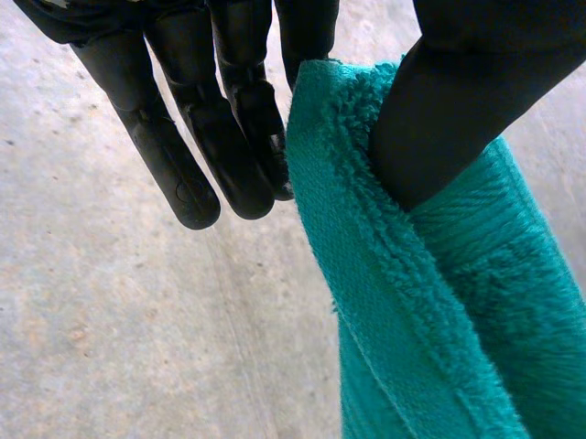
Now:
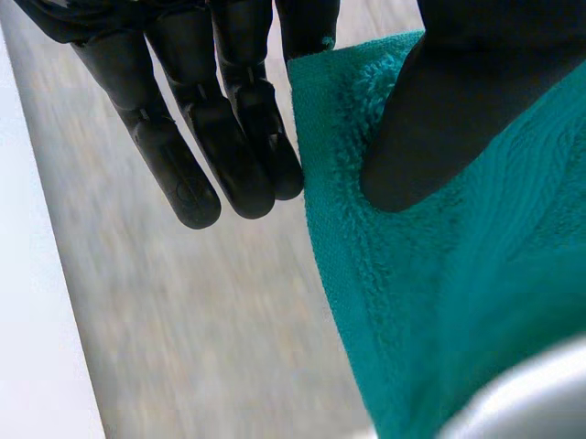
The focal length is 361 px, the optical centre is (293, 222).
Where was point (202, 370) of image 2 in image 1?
out of view
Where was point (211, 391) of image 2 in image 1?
out of view
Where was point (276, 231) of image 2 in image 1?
[78, 409]
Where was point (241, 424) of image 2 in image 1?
out of view
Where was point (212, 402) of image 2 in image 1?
out of view
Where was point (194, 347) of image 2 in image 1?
out of view
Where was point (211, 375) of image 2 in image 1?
out of view
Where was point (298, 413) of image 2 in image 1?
out of view
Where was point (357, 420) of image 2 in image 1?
out of view
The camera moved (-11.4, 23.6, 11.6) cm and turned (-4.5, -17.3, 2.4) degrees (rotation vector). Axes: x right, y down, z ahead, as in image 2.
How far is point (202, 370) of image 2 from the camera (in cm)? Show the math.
Same point in image 1: out of view, so can't triangulate
Estimated depth ≈ 48.7 cm
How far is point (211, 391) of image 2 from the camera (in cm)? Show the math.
Same point in image 1: out of view, so can't triangulate
Estimated depth ≈ 48.6 cm
